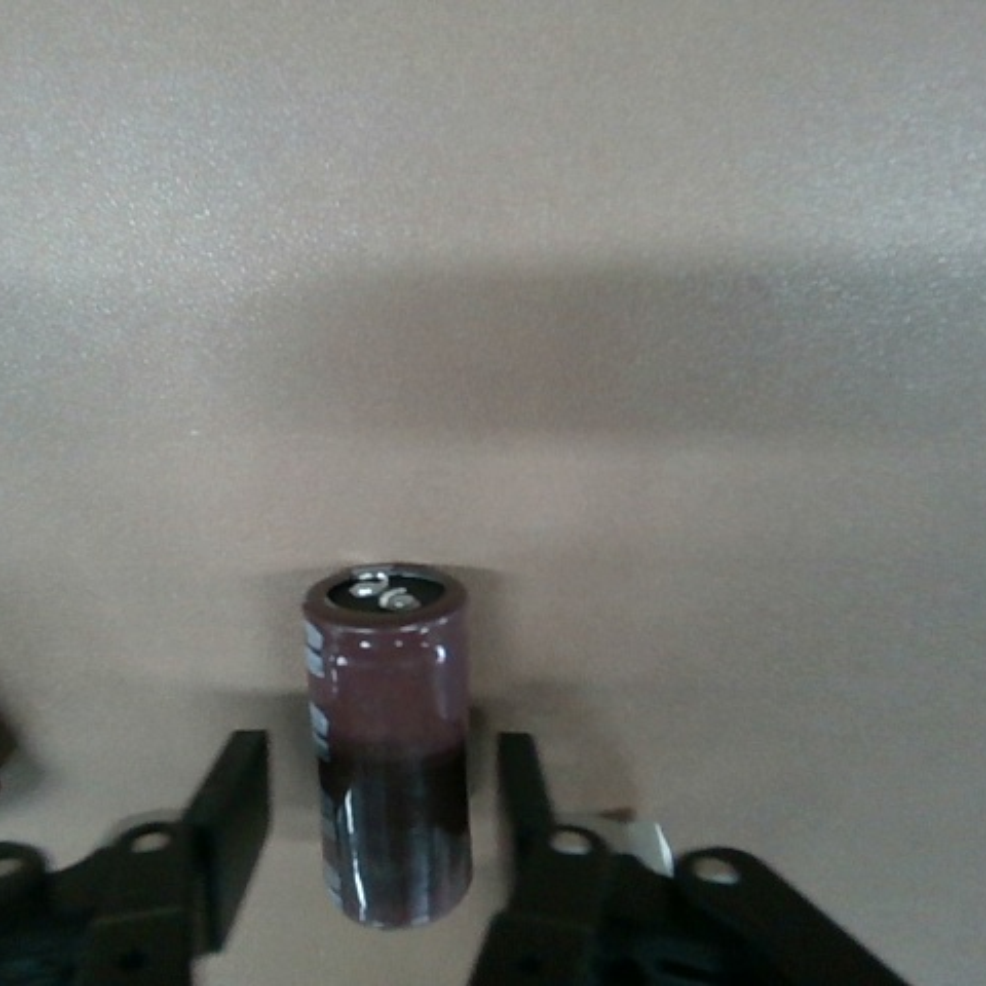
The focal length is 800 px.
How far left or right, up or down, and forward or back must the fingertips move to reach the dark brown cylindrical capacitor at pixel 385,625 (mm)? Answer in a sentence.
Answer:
Head 3 mm right, 44 mm up and 29 mm back.
